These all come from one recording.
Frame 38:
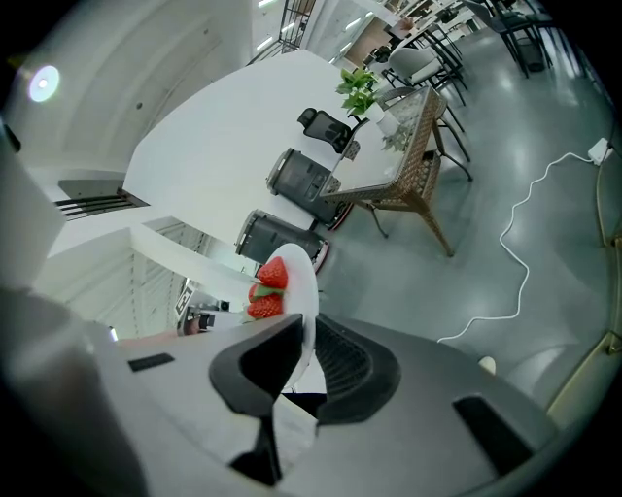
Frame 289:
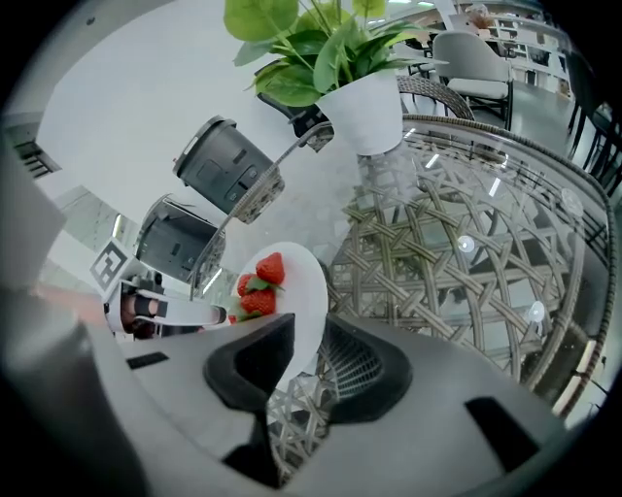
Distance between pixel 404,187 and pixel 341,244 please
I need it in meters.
approx. 0.09 m

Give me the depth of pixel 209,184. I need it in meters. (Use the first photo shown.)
approx. 1.88 m

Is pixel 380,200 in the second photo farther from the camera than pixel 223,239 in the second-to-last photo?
nope

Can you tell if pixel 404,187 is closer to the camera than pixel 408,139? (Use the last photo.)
yep

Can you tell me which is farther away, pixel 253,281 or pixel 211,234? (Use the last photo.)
pixel 211,234

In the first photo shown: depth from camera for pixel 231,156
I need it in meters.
approx. 1.82 m

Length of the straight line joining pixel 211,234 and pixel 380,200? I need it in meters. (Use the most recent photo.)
approx. 1.49 m

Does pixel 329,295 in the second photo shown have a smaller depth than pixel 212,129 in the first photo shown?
yep

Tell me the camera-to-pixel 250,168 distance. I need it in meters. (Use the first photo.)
approx. 1.93 m

